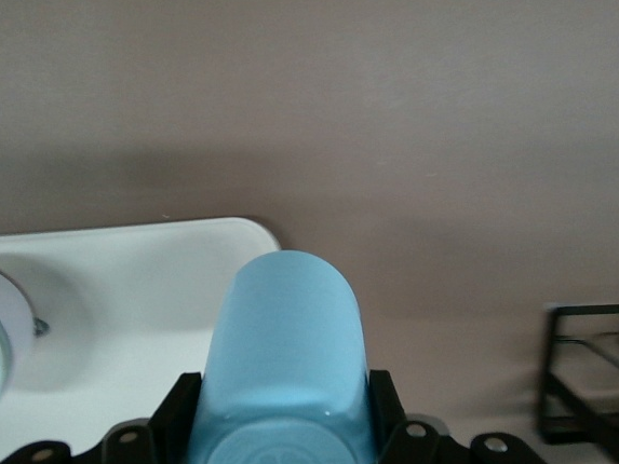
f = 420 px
Tell me the distance between the camera and the light blue cup at pixel (284, 372).
0.124 metres
Is the point at (605, 87) in front of the point at (365, 376), as seen from the camera? Answer yes or no.
no
So which is further, the point at (249, 93) or the point at (596, 259)?
the point at (596, 259)
Could you estimate how far the point at (253, 118) is from the camera?
0.293 metres
What distance is the point at (438, 132) from the camera at?
0.302 metres
